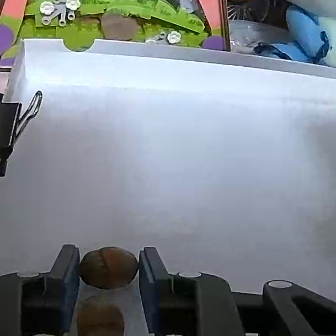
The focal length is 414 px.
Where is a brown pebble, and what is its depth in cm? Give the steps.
Position in the image: (108, 266)
Edge pixels: (108, 246), (108, 289)
Apparent size = 289 - 246 = 43 px
True size: about 1.8 cm
Depth = focal length * true size / apparent size = 414 * 1.8 / 43 = 17.3 cm
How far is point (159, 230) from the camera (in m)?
0.19
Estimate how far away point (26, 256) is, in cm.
16.9
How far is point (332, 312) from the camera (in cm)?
7.6
